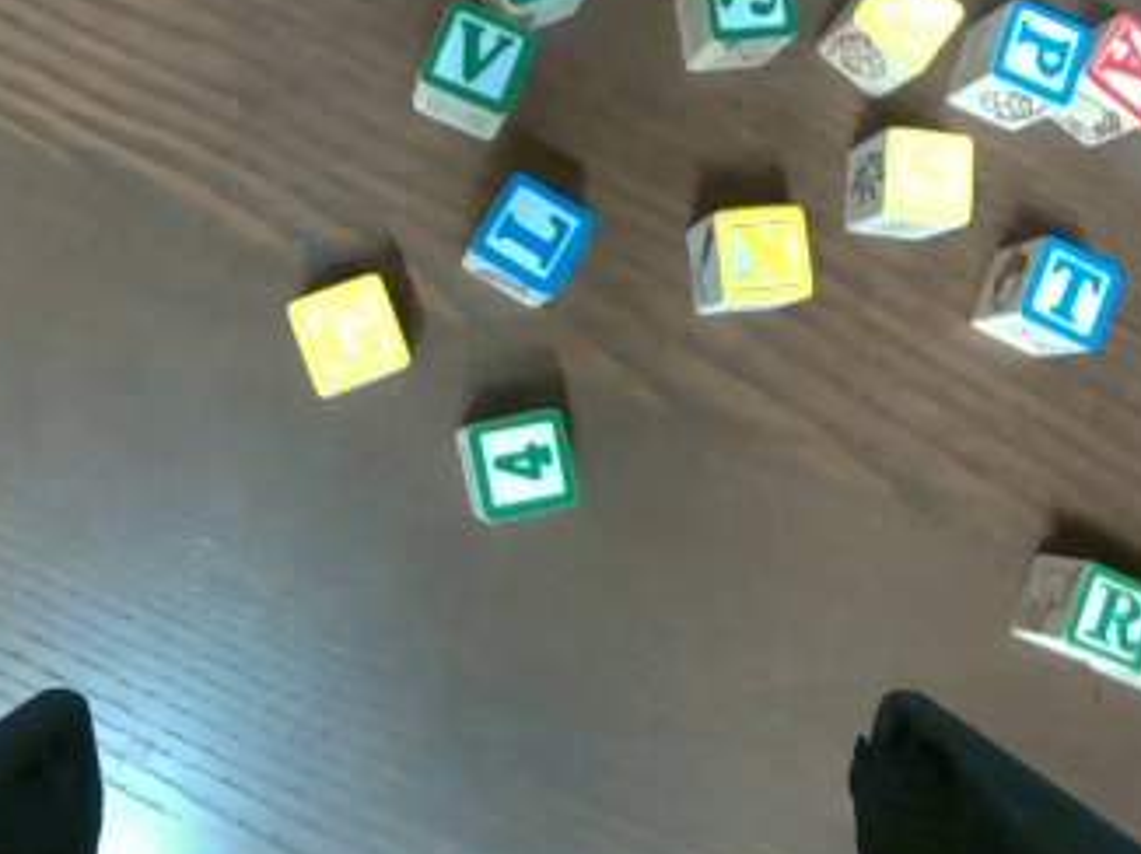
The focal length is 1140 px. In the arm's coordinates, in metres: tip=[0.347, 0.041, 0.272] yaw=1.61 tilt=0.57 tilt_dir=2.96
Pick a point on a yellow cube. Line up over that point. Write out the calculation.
Yellow cube: pixel (348, 334)
Going straight down, the gripper lands at: (347, 544)
Offset right in the image ≈ -0.002 m
Offset up in the image ≈ 0.065 m
Image right, in the arm's axes = (cos(yaw), sin(yaw)) = (cos(1.61), sin(1.61)) = (-0.039, 0.999)
Image up, in the arm's axes = (-sin(yaw), cos(yaw)) = (-0.999, -0.039)
Move = offset right × image right + offset up × image up = -0.002 × (-0.039, 0.999) + 0.065 × (-0.999, -0.039) = (-0.065, -0.005) m
New position = tip + move = (0.347, 0.041) + (-0.065, -0.005) = (0.282, 0.036) m
Distance to move = √((-0.065)² + (-0.005)²) = 0.065 m
Lined up before moving (within 0.02 m)? 0.065 ≥ 0.02, so no
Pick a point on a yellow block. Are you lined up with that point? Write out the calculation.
Yellow block: pixel (908, 8)
Going straight down, the gripper lands at: (347, 544)
Offset right in the image ≈ 0.180 m
Offset up in the image ≈ 0.178 m
Image right, in the arm's axes = (cos(yaw), sin(yaw)) = (cos(1.61), sin(1.61)) = (-0.039, 0.999)
Image up, in the arm's axes = (-sin(yaw), cos(yaw)) = (-0.999, -0.039)
Move = offset right × image right + offset up × image up = 0.180 × (-0.039, 0.999) + 0.178 × (-0.999, -0.039) = (-0.185, 0.173) m
New position = tip + move = (0.347, 0.041) + (-0.185, 0.173) = (0.162, 0.214) m
Distance to move = √((-0.185)² + 0.173²) = 0.253 m
Lined up (within 0.02 m)? 0.253 ≥ 0.02, so no
